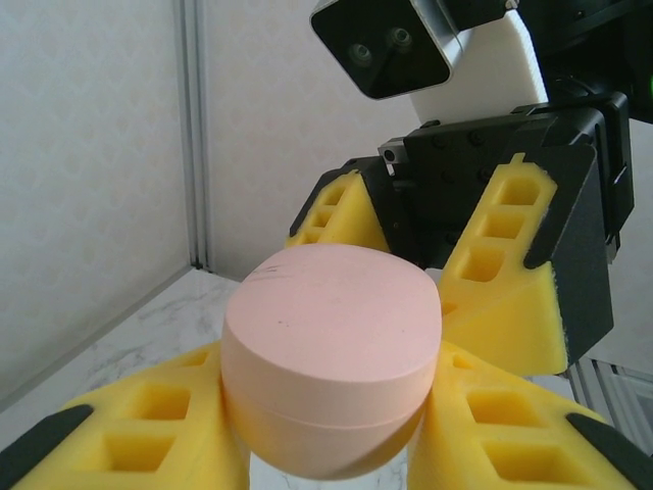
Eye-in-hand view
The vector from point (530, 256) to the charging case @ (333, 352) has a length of 0.061 m.
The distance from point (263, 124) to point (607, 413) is 0.707 m.
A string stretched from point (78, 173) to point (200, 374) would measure 0.576 m.
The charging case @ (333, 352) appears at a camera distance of 0.059 m.
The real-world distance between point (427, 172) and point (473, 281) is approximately 0.076 m.
